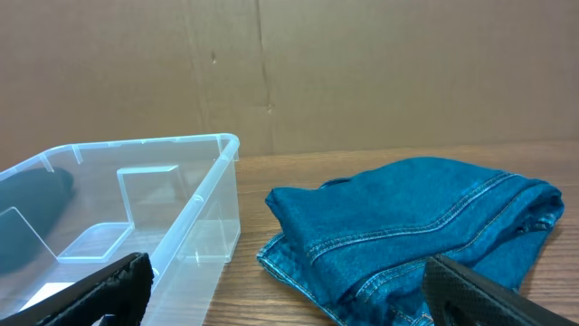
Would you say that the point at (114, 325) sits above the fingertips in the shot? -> No.
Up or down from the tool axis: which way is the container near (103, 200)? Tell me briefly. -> You'd move down.
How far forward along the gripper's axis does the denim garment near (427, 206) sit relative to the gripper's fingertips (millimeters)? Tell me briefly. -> The denim garment near (427, 206) is 226 mm ahead.
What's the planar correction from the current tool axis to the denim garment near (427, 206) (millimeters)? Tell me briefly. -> Move 167 mm to the right and 124 mm down.
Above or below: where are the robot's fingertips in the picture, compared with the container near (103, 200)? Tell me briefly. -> In the picture, the robot's fingertips are below the container near (103, 200).
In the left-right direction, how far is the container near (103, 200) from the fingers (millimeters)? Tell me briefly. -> Maybe 275 mm to the left.
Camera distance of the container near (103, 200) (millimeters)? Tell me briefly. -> Depth: 434 mm.
